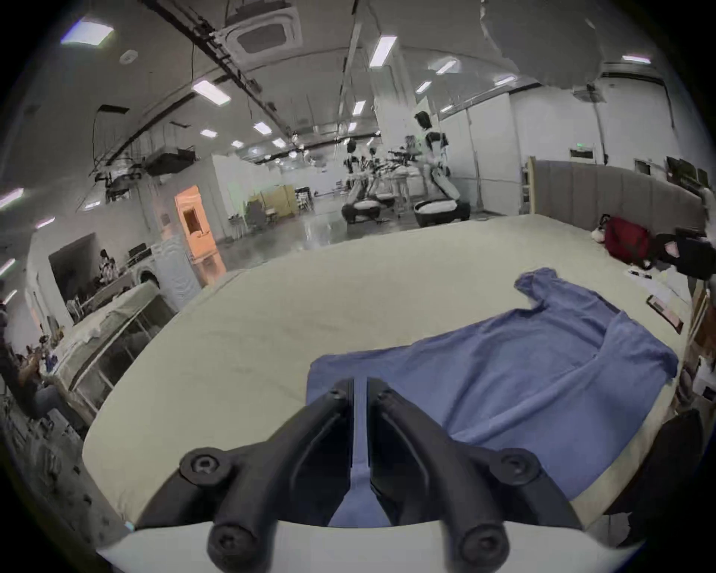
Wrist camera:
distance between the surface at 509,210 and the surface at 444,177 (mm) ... 1091
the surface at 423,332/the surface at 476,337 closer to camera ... surface at 476,337
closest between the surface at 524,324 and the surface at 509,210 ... surface at 524,324
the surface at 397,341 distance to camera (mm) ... 364
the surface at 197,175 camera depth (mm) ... 4859
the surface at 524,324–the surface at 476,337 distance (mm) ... 112
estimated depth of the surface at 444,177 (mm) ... 2277
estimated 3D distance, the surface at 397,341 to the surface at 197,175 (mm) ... 7795
